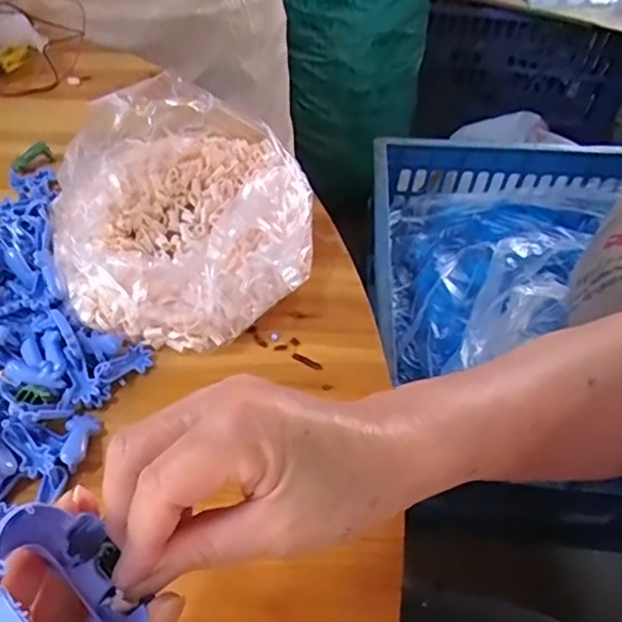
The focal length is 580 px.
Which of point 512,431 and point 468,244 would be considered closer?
point 512,431

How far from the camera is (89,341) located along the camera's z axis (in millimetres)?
370

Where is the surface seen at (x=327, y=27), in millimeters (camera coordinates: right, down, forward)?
(29, -631, 1387)

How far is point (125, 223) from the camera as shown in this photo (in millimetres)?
457

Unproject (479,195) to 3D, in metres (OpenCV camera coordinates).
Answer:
(0.335, -0.228, 1.255)

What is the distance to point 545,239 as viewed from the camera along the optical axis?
3.639 ft

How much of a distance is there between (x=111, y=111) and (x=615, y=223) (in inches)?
30.75

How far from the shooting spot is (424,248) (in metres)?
1.162

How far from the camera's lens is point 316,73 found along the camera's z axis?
1.418m

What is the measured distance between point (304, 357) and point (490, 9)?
1.616 meters

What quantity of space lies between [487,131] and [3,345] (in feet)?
5.142

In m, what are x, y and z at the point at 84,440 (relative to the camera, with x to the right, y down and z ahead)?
(-0.135, 0.078, 0.329)

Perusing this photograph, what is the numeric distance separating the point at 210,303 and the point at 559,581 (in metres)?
0.833

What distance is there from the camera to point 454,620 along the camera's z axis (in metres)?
0.501

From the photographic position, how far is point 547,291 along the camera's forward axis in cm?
95.7

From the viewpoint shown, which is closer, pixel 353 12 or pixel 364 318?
pixel 364 318

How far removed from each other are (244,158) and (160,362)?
203 mm

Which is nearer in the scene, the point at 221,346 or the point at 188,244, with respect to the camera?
the point at 221,346

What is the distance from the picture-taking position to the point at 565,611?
2.991 ft

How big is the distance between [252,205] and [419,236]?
821mm

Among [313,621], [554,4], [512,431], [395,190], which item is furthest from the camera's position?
[554,4]

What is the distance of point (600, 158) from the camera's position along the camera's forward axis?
121.5 cm

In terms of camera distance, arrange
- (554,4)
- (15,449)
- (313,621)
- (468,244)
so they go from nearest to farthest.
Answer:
1. (313,621)
2. (15,449)
3. (468,244)
4. (554,4)
